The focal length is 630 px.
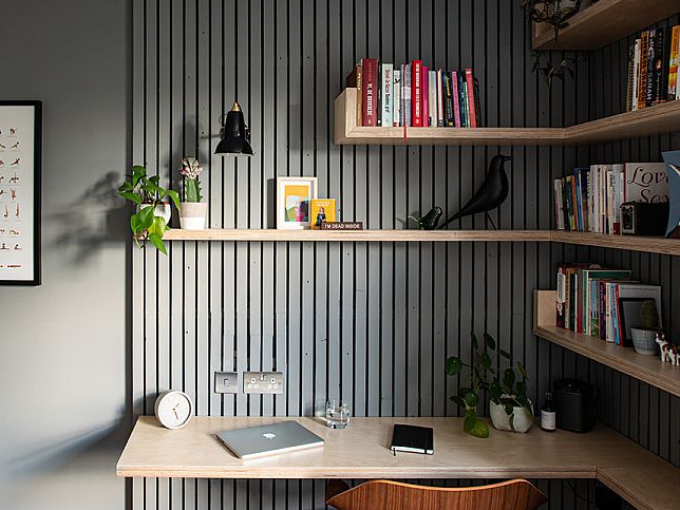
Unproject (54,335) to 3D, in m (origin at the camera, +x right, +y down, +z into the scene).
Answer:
(-1.13, 0.32, 2.41)

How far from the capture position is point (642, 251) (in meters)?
2.17

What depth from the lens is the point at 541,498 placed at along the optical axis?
199 centimetres

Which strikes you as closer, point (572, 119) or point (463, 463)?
point (463, 463)

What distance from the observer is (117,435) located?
2460mm

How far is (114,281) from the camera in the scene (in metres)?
2.43

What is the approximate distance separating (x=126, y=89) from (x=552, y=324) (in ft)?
6.22

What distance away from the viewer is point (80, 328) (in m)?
2.43

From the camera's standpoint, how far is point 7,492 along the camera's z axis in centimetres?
242

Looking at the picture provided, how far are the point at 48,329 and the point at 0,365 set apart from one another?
24 centimetres

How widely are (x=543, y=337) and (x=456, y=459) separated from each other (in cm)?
64

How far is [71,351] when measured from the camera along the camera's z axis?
243cm

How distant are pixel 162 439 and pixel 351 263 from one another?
97cm

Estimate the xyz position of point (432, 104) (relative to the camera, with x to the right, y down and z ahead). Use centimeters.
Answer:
(32, -55, 232)

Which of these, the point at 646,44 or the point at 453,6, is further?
the point at 453,6

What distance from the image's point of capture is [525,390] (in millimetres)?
2588

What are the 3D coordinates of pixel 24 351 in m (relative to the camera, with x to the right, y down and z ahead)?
(-1.25, 0.38, 2.40)

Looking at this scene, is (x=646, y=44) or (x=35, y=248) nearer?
(x=646, y=44)

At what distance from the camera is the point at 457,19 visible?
8.34ft

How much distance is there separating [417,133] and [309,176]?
0.47 meters

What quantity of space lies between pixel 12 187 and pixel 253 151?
96 centimetres
